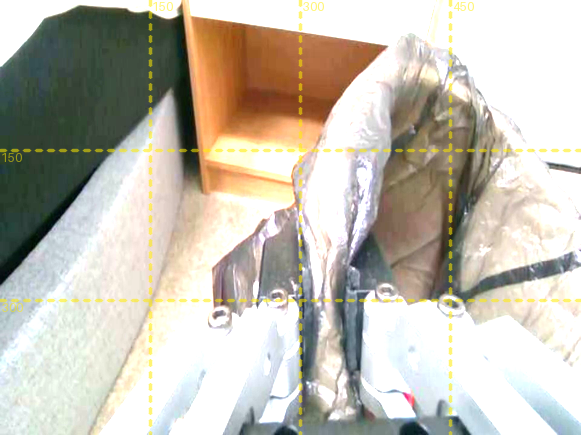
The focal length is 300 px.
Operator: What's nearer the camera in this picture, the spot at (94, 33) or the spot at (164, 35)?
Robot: spot at (94, 33)
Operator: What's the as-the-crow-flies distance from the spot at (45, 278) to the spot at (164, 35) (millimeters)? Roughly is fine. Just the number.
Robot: 293
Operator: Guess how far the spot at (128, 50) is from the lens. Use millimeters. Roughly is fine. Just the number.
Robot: 352
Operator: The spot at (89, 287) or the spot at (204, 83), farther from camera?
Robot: spot at (204, 83)
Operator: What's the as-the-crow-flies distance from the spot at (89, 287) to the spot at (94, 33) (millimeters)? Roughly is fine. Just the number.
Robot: 195
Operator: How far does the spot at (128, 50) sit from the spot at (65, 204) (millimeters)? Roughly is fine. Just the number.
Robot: 156
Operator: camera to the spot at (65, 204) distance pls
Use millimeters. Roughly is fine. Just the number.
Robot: 291
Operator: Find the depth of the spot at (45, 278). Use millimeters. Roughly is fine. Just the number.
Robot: 255
